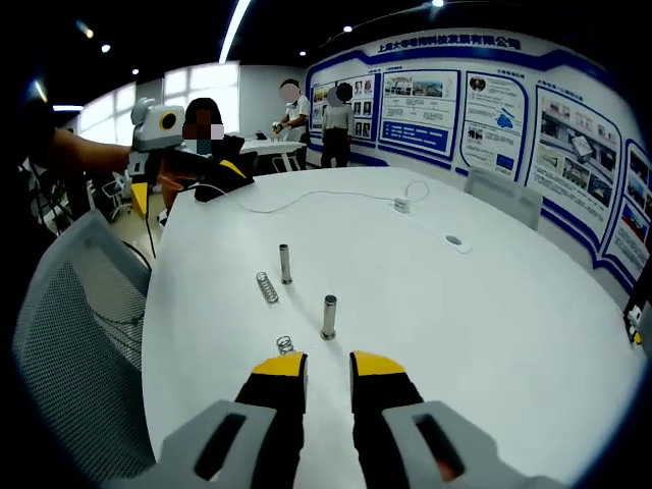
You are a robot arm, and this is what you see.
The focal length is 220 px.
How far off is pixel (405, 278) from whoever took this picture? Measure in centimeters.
31.5 cm

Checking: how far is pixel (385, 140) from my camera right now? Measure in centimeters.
261.4 cm

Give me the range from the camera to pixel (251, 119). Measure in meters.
3.746 m

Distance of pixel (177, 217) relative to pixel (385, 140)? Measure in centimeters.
284.6 cm

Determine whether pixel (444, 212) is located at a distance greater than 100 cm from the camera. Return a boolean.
false

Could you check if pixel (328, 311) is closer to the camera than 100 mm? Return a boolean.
false

